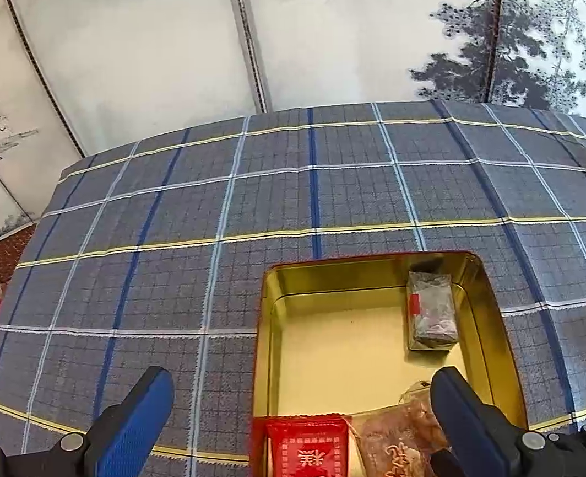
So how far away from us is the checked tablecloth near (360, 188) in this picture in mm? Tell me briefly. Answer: About 379 mm.
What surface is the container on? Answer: It is on a grey plaid cloth with blue, white and yellow stripes.
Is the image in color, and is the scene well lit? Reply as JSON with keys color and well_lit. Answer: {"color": true, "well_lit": true}
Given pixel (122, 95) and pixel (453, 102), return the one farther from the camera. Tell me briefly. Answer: Pixel (122, 95), it's more distant.
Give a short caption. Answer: Wrapped snacks in a golden tin
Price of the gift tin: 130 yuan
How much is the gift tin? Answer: The gift tin costs 130 yuan.
